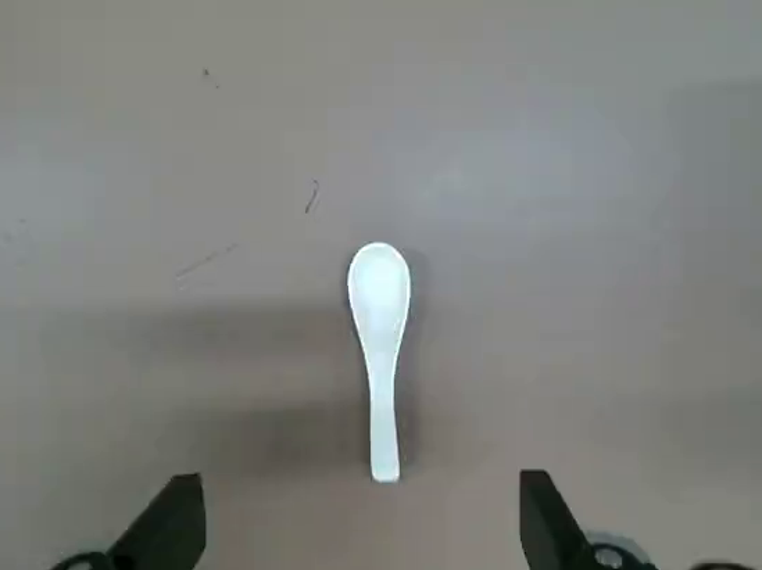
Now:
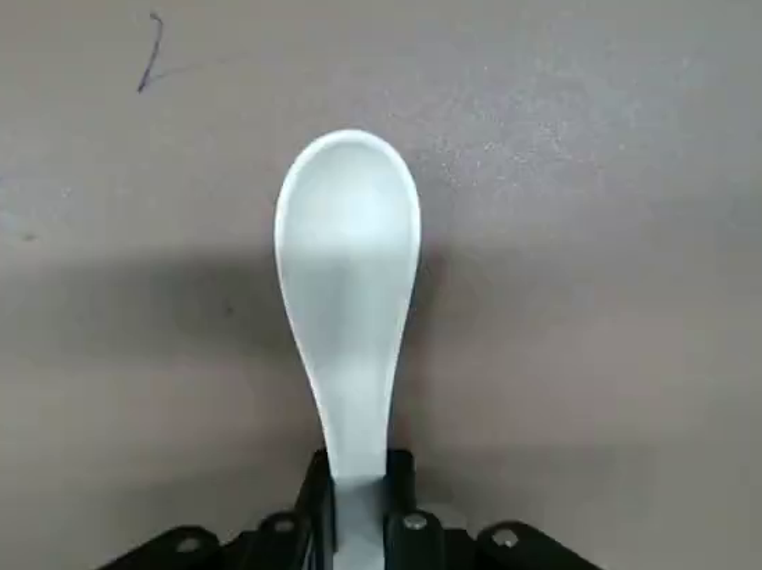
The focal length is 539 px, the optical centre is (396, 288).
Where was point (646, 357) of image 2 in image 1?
[520, 347]
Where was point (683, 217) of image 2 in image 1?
[538, 285]
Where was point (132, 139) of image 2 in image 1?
[298, 234]
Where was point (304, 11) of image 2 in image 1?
[380, 186]
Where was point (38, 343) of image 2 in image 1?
[244, 321]
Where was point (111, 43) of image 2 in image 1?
[294, 192]
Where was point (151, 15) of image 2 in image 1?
[313, 182]
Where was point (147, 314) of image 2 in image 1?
[296, 312]
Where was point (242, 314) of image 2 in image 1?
[340, 315]
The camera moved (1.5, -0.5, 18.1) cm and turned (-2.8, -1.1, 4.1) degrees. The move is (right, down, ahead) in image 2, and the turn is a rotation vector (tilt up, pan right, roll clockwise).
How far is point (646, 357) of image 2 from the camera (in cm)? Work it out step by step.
Same point in image 1: (520, 347)
Lens distortion: small
Without the rotation = (520, 347) rotated by (2.8, 1.1, -4.1) degrees = (533, 311)
Disparity in x = 533 - 646 = -113 px
Pixels from centre = 533 - 396 = 137 px
Depth = (focal length × move right - pixels from centre × move ahead) / disparity = (539 × 1.5 - 137 × 18.1) / (-113) = (808.5 - 2479.7) / (-113) = -1671.2 / (-113) = 14.8 cm
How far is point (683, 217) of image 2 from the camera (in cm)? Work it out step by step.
Same point in image 1: (538, 285)
Lens distortion: small
Without the rotation = (538, 285) rotated by (2.8, 1.1, -4.1) degrees = (548, 248)
Disparity in x = 548 - 683 = -135 px
Pixels from centre = 548 - 396 = 152 px
Depth = (focal length × move right - pixels from centre × move ahead) / disparity = (539 × 1.5 - 152 × 18.1) / (-135) = (808.5 - 2751.2) / (-135) = -1942.7 / (-135) = 14.4 cm
